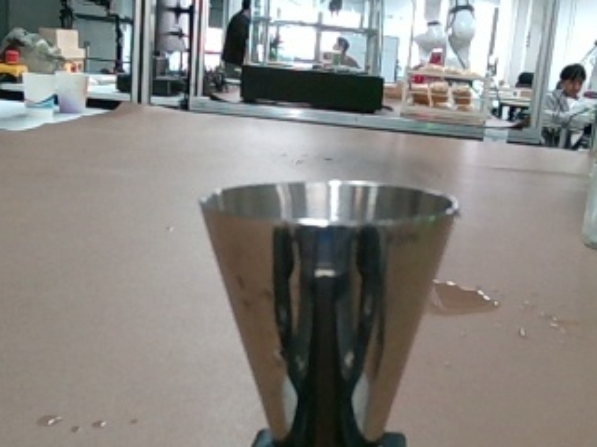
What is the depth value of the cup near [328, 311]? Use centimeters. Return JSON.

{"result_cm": 11.2}

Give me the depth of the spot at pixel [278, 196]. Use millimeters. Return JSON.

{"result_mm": 137}

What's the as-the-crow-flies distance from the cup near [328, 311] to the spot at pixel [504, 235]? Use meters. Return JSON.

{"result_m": 0.637}

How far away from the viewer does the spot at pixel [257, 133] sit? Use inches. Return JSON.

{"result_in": 58.3}

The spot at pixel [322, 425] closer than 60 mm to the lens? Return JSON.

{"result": false}

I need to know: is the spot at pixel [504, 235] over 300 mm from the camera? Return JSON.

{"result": true}

